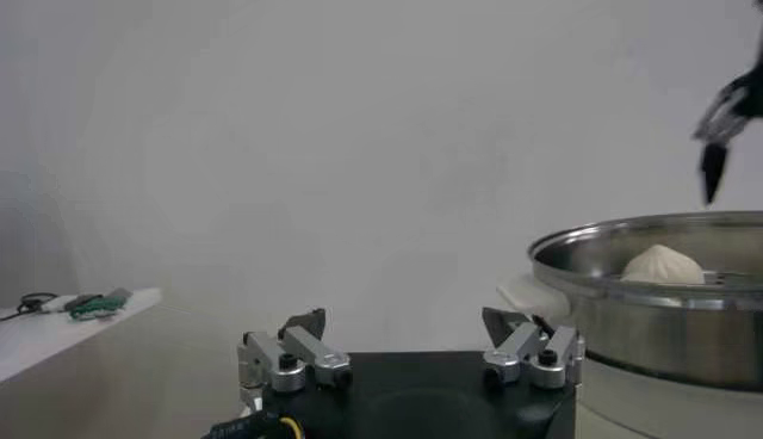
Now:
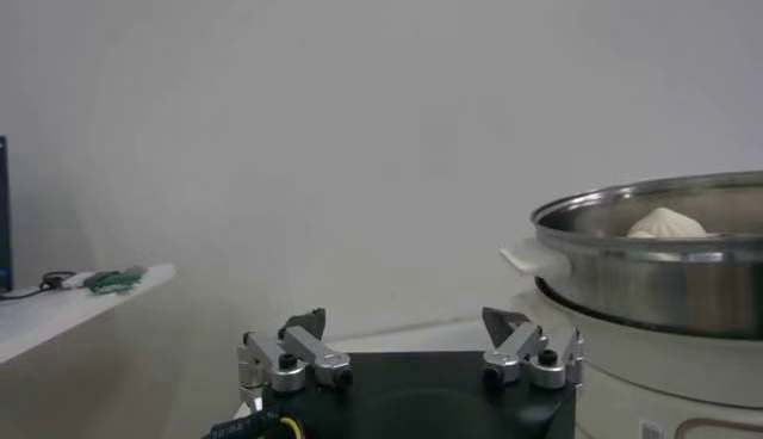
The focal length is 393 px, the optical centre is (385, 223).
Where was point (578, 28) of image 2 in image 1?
[574, 63]
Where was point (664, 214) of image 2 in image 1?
[661, 251]
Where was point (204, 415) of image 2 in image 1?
out of view
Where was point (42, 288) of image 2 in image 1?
[20, 310]
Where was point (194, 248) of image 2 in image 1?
[184, 271]
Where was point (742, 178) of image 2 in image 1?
[737, 217]
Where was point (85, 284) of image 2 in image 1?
[66, 308]
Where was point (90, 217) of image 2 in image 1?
[77, 236]
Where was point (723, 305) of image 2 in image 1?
[726, 355]
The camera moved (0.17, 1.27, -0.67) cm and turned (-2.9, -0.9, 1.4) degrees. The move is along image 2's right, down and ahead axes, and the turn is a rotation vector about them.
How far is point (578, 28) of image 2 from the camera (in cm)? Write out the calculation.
In image 1: (574, 63)
Lens distortion: small
Without the rotation = (574, 63) rotated by (2.9, 0.9, -1.4) degrees = (582, 33)
Shift in y = 33 - 28 = 5 px, too small to triangulate
Depth ≈ 61.4 cm
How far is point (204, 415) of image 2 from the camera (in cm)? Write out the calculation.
In image 1: out of view, so can't triangulate
Depth ≈ 78.0 cm
